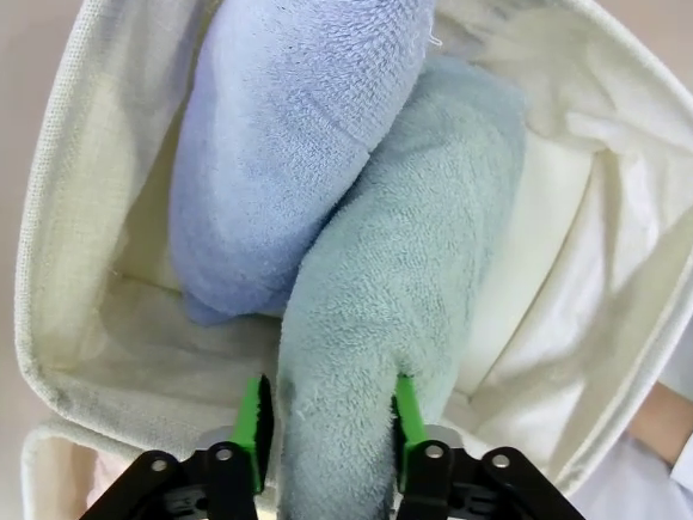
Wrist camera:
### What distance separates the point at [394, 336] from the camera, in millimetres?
approximately 128 mm

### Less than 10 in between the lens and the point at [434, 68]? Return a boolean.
true

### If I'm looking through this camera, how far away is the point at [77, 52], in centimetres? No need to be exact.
approximately 10 cm

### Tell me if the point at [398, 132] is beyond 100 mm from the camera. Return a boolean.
true

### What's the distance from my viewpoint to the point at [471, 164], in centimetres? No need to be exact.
approximately 17 cm

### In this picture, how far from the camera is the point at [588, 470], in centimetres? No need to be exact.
approximately 19 cm

